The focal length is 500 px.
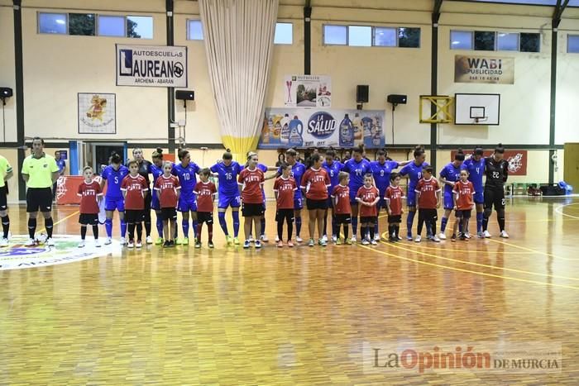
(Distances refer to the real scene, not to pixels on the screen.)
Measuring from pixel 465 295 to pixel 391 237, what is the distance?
396 cm

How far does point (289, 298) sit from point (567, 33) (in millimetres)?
21784

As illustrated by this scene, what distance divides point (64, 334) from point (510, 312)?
13.5ft

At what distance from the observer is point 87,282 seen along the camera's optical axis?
618cm

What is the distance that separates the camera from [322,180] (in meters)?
8.76

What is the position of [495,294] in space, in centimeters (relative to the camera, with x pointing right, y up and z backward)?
(231, -114, -559)

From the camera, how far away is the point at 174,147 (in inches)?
756

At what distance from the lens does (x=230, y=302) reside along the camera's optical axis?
207 inches

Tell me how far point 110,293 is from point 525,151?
794 inches

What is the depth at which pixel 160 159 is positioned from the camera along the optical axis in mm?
8867

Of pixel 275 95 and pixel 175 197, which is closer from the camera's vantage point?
pixel 175 197

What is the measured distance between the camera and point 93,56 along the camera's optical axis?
18.6 m

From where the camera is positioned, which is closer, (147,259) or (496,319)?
(496,319)

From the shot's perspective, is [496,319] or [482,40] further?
[482,40]

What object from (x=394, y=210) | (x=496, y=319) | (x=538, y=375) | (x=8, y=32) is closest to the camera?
(x=538, y=375)

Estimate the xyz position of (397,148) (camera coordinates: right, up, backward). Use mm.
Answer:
(4422, 1830, -20391)

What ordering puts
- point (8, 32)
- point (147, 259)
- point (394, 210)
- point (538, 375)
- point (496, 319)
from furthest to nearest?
1. point (8, 32)
2. point (394, 210)
3. point (147, 259)
4. point (496, 319)
5. point (538, 375)

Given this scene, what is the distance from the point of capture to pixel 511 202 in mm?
18734

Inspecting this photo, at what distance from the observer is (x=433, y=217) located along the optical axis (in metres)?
9.34

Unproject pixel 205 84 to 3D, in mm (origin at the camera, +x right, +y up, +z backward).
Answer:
(-3255, 4201, -19297)

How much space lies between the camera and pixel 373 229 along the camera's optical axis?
9414 mm

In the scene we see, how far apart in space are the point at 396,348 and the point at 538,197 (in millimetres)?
19502

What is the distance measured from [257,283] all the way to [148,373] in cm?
281
